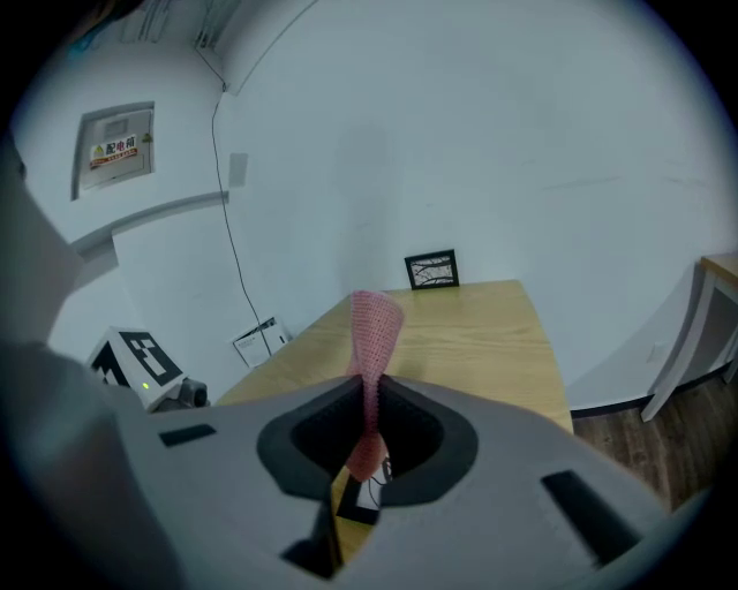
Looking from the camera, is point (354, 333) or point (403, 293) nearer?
point (354, 333)

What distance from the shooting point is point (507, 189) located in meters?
0.32

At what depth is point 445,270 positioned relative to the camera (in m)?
0.48

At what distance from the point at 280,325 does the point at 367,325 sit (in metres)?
1.08

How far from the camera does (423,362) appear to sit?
0.27 meters

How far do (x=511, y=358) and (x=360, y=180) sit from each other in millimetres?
588

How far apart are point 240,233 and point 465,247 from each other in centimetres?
114.3

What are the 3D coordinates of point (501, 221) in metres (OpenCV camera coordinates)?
(0.328, -0.173, 0.359)

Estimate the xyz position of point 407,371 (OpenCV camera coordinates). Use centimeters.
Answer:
(6.0, 12.9, 25.9)

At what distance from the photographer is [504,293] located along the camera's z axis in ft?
1.18

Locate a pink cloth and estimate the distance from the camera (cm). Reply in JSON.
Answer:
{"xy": [375, 327], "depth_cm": 10.7}

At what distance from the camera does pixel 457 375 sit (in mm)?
221

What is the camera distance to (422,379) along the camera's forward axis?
23.6 cm

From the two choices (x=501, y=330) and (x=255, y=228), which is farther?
(x=255, y=228)

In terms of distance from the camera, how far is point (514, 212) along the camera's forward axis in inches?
13.06

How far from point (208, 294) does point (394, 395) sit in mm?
1065

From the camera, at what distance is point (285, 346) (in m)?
0.46

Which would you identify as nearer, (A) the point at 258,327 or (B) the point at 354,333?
(B) the point at 354,333
